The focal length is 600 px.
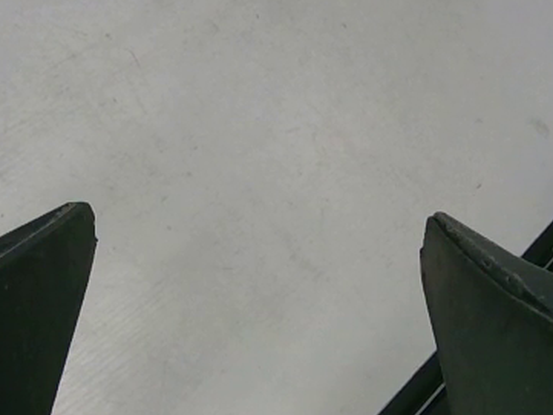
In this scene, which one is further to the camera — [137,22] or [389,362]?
[137,22]

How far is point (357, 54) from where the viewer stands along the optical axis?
47.0 centimetres

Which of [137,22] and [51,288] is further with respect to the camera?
[137,22]

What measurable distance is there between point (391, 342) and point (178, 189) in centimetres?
17.1

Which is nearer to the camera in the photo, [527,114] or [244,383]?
[244,383]

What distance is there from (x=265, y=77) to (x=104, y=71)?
11.6cm

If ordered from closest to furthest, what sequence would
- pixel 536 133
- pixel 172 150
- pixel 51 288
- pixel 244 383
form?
1. pixel 51 288
2. pixel 244 383
3. pixel 172 150
4. pixel 536 133

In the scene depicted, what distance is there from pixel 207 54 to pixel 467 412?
36.9cm

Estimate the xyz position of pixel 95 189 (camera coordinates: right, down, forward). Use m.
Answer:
(-0.117, -0.012, 0.390)

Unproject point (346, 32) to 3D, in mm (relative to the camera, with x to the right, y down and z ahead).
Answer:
(57, -141, 475)

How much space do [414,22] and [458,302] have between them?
16.58 inches

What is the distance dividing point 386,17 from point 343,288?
23.2 cm

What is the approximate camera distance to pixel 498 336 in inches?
3.92

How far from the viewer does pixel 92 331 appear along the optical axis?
14.25 inches

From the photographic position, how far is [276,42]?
0.46m

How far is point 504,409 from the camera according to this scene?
0.10 m

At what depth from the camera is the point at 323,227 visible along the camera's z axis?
0.41 metres

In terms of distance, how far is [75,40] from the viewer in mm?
421

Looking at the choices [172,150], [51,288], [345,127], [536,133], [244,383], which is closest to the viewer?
[51,288]

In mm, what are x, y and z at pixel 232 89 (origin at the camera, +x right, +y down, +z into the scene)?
(-32, -86, 436)

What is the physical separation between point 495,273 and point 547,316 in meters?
0.02

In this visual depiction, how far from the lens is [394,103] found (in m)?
0.46

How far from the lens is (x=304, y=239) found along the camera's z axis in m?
0.41
